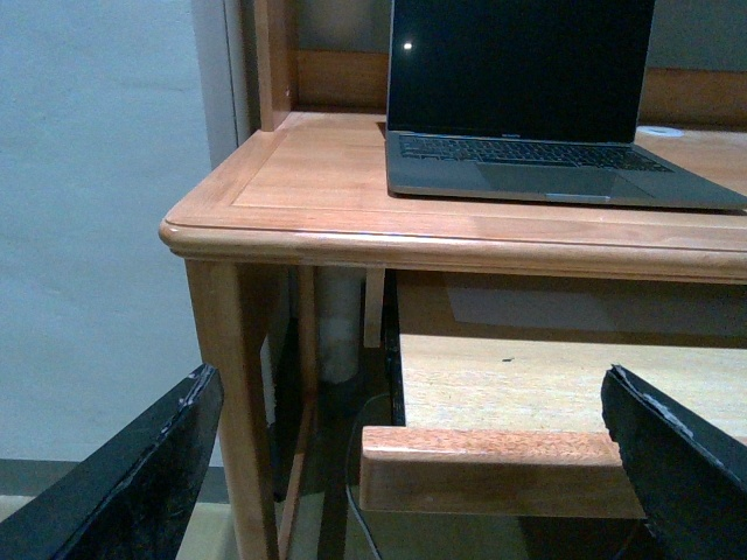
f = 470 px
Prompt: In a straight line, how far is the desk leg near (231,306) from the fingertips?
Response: 11.2 in

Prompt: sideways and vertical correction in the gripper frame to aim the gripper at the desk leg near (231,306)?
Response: left 4.6 in, down 4.9 in

